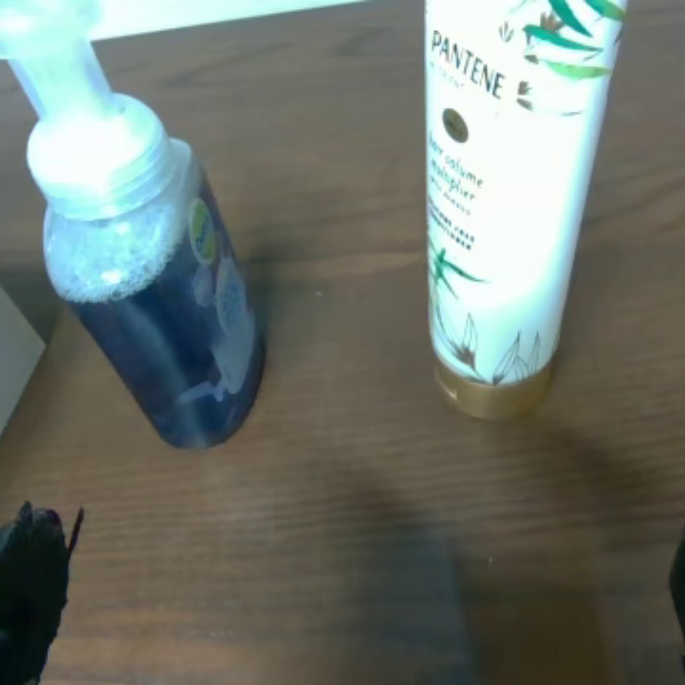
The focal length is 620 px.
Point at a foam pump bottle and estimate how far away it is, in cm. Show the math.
Pixel: (137, 250)
Opposite edges: (45, 242), (206, 183)
Span in pixels = √((206 − 45)² + (242 − 183)²) = 171 px
Real span ≈ 5.5 cm
Depth = focal length × real span / span in pixels = 620 × 5.5 / 171 = 19.9 cm
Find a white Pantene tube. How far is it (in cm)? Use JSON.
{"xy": [522, 54], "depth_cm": 13.7}
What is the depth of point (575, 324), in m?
0.277
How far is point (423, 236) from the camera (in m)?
0.327
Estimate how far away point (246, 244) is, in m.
0.339
